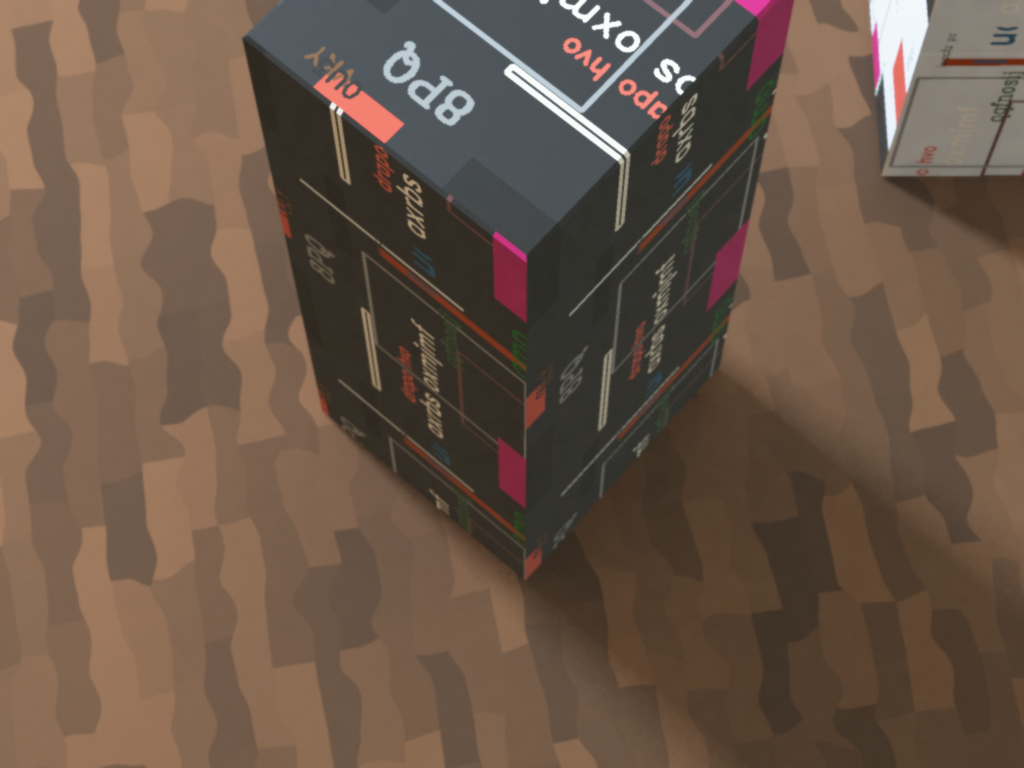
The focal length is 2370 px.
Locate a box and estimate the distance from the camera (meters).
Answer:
(514, 230), 0.414 meters

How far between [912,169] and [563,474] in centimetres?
14.6

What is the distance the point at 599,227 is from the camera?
43.5cm

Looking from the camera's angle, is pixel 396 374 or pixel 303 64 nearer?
pixel 303 64

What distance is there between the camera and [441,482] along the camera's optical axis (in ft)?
1.875

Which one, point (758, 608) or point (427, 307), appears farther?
point (758, 608)

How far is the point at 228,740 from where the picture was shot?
0.572 m

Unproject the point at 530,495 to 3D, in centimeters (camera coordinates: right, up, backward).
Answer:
(0.4, -2.5, -53.1)

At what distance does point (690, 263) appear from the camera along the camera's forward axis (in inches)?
20.06

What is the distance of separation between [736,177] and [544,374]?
61 mm

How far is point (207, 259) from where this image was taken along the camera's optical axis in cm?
62.0

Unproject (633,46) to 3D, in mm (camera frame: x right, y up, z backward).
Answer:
(22, 61, -428)

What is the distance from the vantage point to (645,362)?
53.6 centimetres

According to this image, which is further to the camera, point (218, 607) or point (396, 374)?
point (218, 607)

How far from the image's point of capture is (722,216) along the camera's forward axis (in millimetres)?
505

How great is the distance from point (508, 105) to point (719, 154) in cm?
6.2

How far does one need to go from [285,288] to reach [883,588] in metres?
0.172

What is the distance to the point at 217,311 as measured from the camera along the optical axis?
2.015ft
